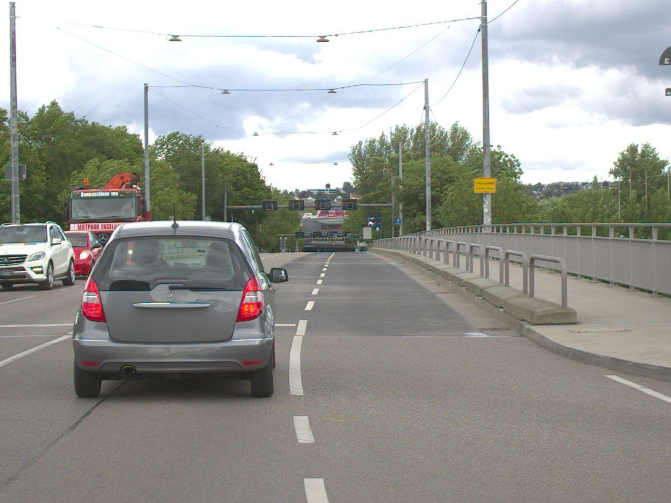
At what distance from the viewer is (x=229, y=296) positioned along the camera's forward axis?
42.1ft

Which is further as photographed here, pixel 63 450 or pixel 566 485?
pixel 63 450

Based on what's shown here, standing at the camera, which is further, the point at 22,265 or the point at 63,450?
the point at 22,265

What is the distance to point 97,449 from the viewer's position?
1103 centimetres

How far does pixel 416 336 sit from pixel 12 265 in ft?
64.9

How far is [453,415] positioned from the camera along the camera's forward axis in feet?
42.0

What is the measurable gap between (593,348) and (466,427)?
20.9 ft

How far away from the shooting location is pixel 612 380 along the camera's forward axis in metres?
15.7

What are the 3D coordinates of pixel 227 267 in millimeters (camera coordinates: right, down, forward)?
(-892, 135, 12924)

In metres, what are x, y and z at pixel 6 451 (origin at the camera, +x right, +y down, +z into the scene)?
(-2.27, 1.38, 10.79)

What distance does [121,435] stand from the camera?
11622 mm

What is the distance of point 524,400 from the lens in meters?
13.9

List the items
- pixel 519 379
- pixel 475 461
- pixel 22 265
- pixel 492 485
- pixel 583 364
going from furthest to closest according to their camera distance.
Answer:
1. pixel 22 265
2. pixel 583 364
3. pixel 519 379
4. pixel 475 461
5. pixel 492 485

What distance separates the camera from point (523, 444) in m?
11.3

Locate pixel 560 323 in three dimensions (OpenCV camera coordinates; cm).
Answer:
(318, 101, 2198)

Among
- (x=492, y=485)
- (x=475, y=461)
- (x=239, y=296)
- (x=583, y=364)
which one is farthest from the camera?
(x=583, y=364)

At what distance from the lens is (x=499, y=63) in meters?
65.0

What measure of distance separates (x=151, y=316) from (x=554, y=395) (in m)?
3.98

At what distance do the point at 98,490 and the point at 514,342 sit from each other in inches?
475

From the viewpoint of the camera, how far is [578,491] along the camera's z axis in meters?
9.36

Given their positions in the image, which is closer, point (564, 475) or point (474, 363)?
point (564, 475)

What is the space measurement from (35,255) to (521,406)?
89.3ft

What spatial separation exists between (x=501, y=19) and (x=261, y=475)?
186ft
